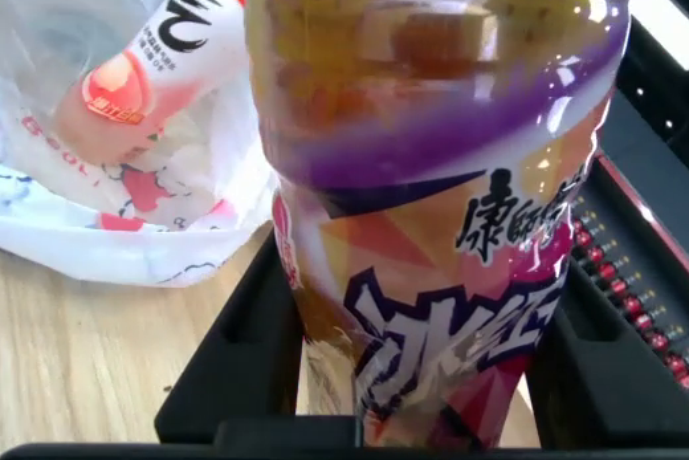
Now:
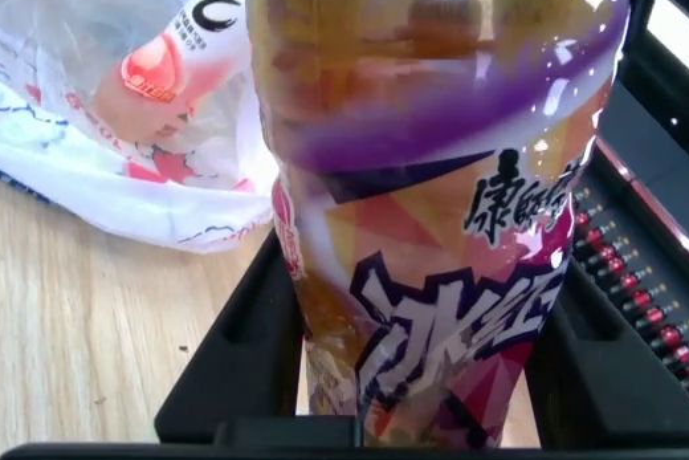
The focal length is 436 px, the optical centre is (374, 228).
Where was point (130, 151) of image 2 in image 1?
[97, 176]
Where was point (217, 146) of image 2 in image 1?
[190, 157]
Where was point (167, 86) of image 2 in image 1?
[134, 108]
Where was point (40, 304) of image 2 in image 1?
[15, 371]
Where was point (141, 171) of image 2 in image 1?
[114, 221]
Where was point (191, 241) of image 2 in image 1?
[171, 281]
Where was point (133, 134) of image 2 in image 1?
[99, 156]
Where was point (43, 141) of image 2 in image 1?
[4, 199]
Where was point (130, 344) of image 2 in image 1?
[114, 395]
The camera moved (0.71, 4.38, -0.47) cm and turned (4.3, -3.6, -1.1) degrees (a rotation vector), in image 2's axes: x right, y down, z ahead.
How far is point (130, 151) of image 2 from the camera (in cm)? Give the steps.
Same point in image 1: (97, 176)
Lens distortion: small
Corrected for the turn = (97, 176) rotated by (-4.3, 3.6, 1.1) degrees = (136, 205)
Parallax in y = 205 - 151 = 54 px
Pixels from centre = 205 - 228 = -23 px
Depth = (focal length * move down - pixels from centre * move ahead) / parallax = (436 * 4.38 - (-23) * (-0.47)) / 54 = (1909.68 - 10.81) / 54 = 1898.87 / 54 = 35.2 cm
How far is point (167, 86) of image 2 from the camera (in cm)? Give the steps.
Same point in image 1: (134, 108)
Lens distortion: small
Corrected for the turn = (134, 108) rotated by (-4.3, 3.6, 1.1) degrees = (174, 142)
Parallax in y = 142 - 86 = 56 px
Pixels from centre = 142 - 228 = -86 px
Depth = (focal length * move down - pixels from centre * move ahead) / parallax = (436 * 4.38 - (-86) * (-0.47)) / 56 = (1909.68 - 40.42) / 56 = 1869.26 / 56 = 33.4 cm
